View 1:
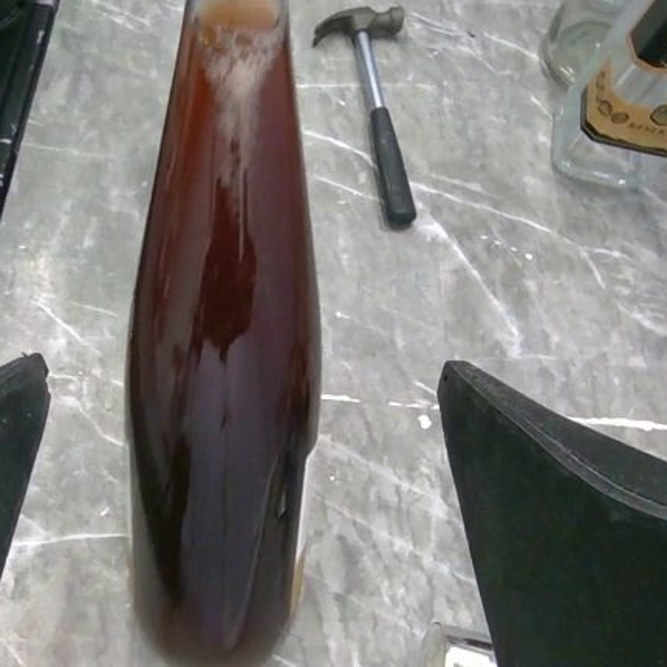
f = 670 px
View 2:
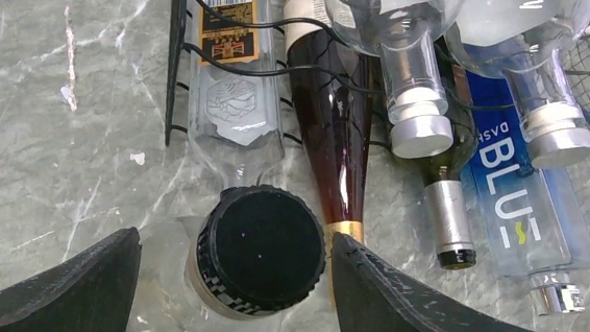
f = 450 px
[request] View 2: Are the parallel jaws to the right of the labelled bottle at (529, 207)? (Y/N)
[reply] N
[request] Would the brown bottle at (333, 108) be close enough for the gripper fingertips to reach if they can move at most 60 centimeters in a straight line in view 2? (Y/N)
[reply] Y
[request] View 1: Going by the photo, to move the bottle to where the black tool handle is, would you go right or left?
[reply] Right
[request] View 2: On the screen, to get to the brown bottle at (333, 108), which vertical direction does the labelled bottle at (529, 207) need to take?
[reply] Up
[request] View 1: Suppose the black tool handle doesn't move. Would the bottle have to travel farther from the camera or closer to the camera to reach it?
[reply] Farther
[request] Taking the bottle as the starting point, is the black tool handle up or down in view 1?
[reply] Up
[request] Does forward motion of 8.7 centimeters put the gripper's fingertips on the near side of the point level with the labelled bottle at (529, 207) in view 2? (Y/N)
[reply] Y
